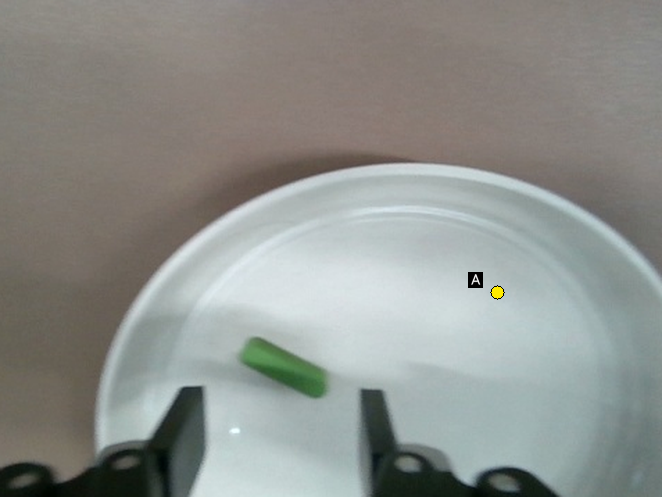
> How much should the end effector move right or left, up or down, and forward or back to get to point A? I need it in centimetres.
7.2 cm right, 3.4 cm up and 2.3 cm forward to reach point A.
